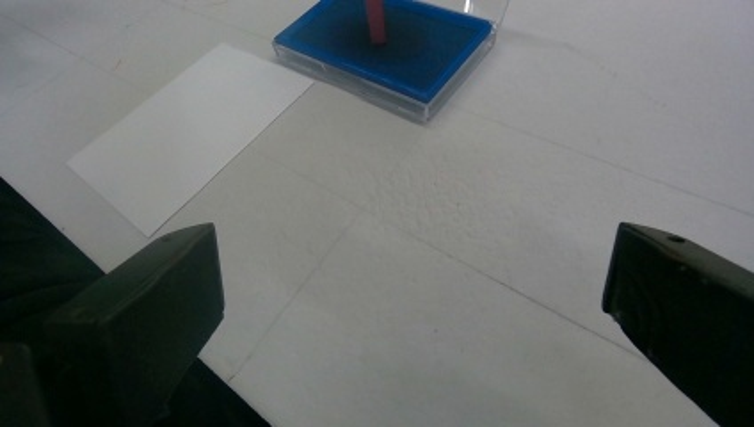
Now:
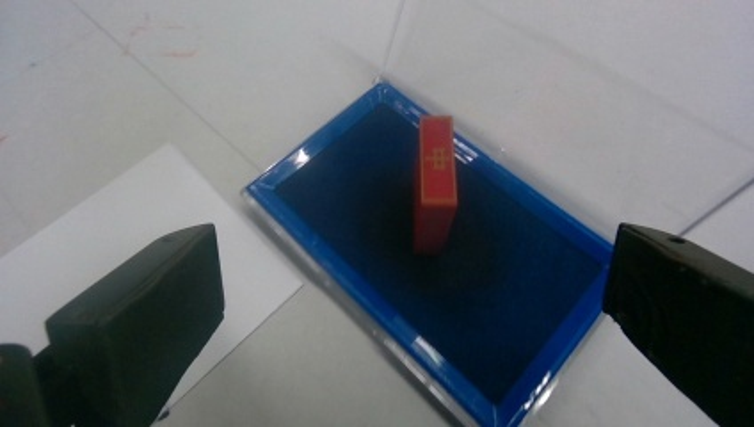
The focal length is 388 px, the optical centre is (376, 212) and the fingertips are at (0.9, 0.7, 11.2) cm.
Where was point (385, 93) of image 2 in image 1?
out of view
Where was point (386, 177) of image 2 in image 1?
[351, 19]
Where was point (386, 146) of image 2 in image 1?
[349, 8]
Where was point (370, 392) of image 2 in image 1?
[354, 114]
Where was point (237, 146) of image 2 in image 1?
[264, 36]
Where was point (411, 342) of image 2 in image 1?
[376, 79]
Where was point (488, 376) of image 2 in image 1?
[418, 82]
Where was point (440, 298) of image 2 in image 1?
[389, 60]
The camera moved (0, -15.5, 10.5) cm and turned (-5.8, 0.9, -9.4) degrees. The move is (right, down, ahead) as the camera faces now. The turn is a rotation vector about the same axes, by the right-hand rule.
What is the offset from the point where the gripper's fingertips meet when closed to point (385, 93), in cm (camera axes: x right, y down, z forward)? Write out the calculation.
Same point in image 1: out of view, so can't triangulate
Depth ≈ 18.1 cm
Right of the camera = (x − centre x) × depth ÷ focal length = (385 − 376) × 18.1 ÷ 388 = 0.4 cm
Down from the camera = (y − centre y) × depth ÷ focal length = (93 − 212) × 18.1 ÷ 388 = -5.6 cm
Offset = (right, down, depth) − fingertips = (0.4, -5.6, 18.1) − (0.9, 0.7, 11.2) = (-0.5, -6.3, 6.9) cm
If I closed now, would that point be between the fingertips? no
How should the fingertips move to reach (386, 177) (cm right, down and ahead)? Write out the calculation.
Same point in image 1: (351, 19)
Lens distortion: small
With the camera's turn undone = (351, 19) rotated by (5.8, -0.9, 9.4) degrees = (380, -35)
Parallax in y = -35 − 177 = -212 px
Pixels from centre = -35 − 212 = -247 px
Depth = (focal length × move down − pixels from centre × move ahead) ÷ parallax = (388 × (-15.5) − (-247) × 10.5) ÷ (-212) = (-6014 − (-2593.5)) ÷ (-212) = -3420.5 ÷ (-212) = 16.1 cm
Right of the camera = (x − centre x) × depth ÷ focal length = (386 − 376) × 16.1 ÷ 388 = 0.4 cm
Down from the camera = (y − centre y) × depth ÷ focal length = (177 − 212) × 16.1 ÷ 388 = -1.5 cm
Offset = (right, down, depth) − fingertips = (0.4, -1.5, 16.1) − (0.9, 0.7, 11.2) = (-0.5, -2.2, 4.9) cm
If I closed now, would that point be between the fingertips? no
